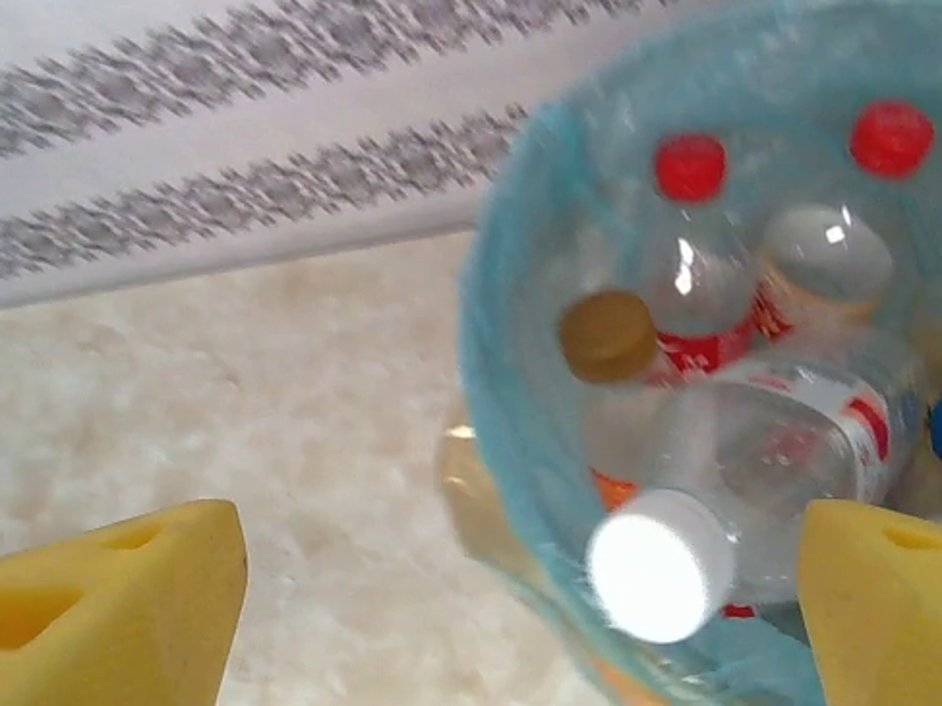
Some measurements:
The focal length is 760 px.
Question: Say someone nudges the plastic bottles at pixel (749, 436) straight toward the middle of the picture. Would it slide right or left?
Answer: left

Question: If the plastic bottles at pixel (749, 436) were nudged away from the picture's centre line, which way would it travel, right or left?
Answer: right

